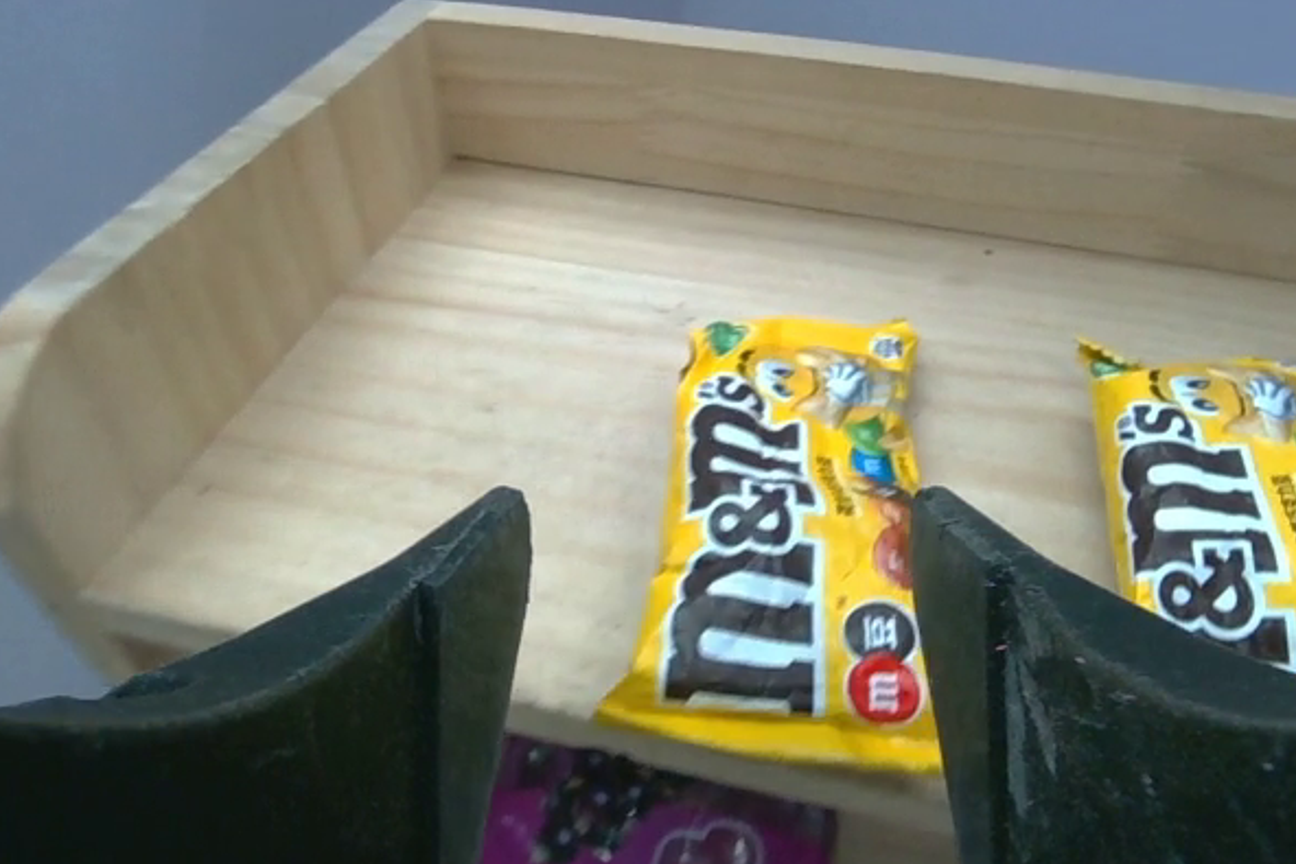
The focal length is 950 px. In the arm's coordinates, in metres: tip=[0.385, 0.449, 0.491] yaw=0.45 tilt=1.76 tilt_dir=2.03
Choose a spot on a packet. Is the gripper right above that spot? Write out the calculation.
Packet: pixel (778, 661)
Going straight down, the gripper lands at: (718, 602)
Error right in the image ≈ 0.010 m
Error up in the image ≈ -0.011 m
Image right, in the arm's axes = (cos(yaw), sin(yaw)) = (cos(0.45), sin(0.45)) = (0.900, 0.435)
Image up, in the arm's axes = (-sin(yaw), cos(yaw)) = (-0.435, 0.900)
Move = error right · image right + error up · image up = 0.010 · (0.900, 0.435) + (-0.011) · (-0.435, 0.900) = (0.014, -0.006) m
Goal = tip + move = (0.385, 0.449) + (0.014, -0.006) = (0.399, 0.443) m
Distance to move = √(0.014² + (-0.006)²) = 0.015 m
Lined up (within 0.02 m)? 0.015 < 0.02, so yes
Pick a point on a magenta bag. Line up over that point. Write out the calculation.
Magenta bag: pixel (625, 841)
Going straight down, the gripper lands at: (718, 602)
Error right in the image ≈ -0.029 m
Error up in the image ≈ 0.035 m, ignoring height (the point only appears below the landing spot because of the viewpoint)
Image right, in the arm's axes = (cos(yaw), sin(yaw)) = (cos(0.45), sin(0.45)) = (0.900, 0.435)
Image up, in the arm's axes = (-sin(yaw), cos(yaw)) = (-0.435, 0.900)
Move = error right · image right + error up · image up = -0.029 · (0.900, 0.435) + 0.035 · (-0.435, 0.900) = (-0.041, 0.019) m
Goal = tip + move = (0.385, 0.449) + (-0.041, 0.019) = (0.344, 0.468) m
Distance to move = √((-0.041)² + 0.019²) = 0.045 m
Lined up before the move (within 0.02 m)? 0.045 ≥ 0.02, so no
